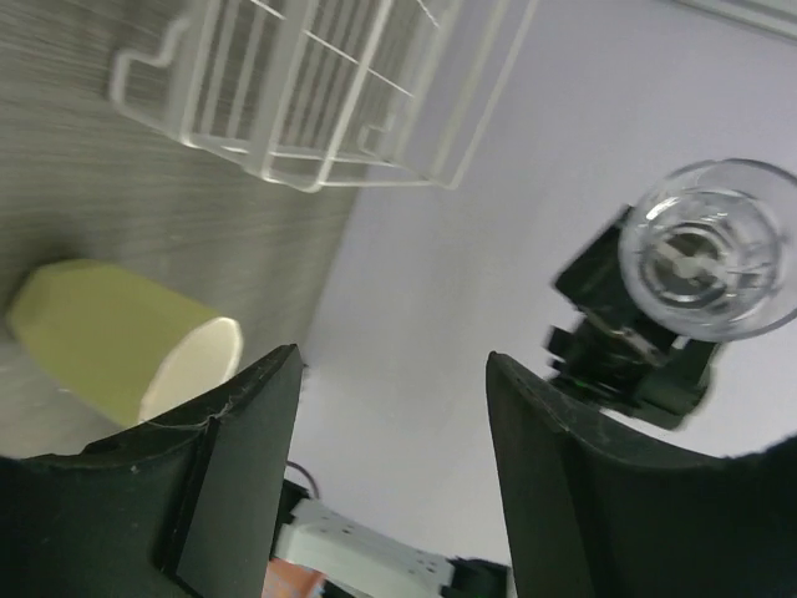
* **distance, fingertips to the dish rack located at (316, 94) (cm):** 41.2
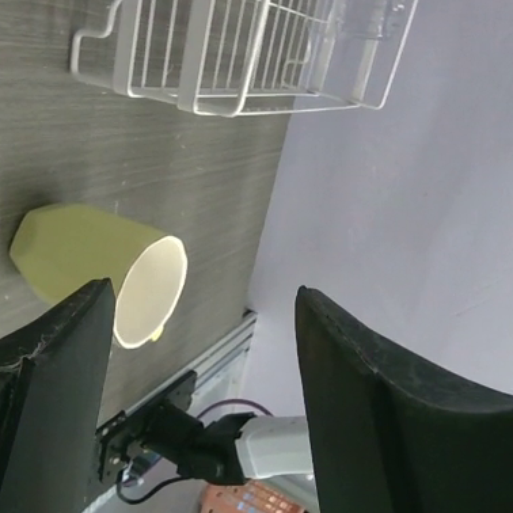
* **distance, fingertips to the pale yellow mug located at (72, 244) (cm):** 22.4
